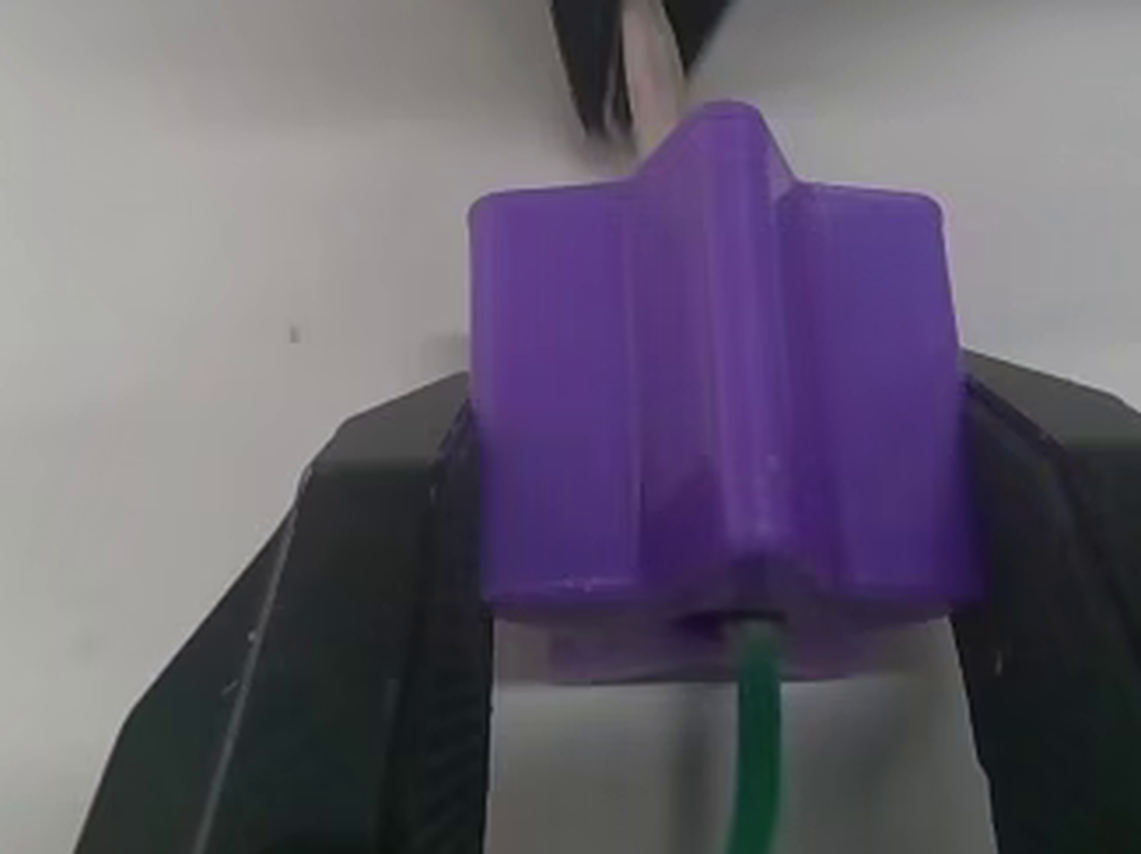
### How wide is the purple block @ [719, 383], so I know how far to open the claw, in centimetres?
My estimate is 3.1 cm.

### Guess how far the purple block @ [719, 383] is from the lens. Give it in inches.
It's 3.1 in away.

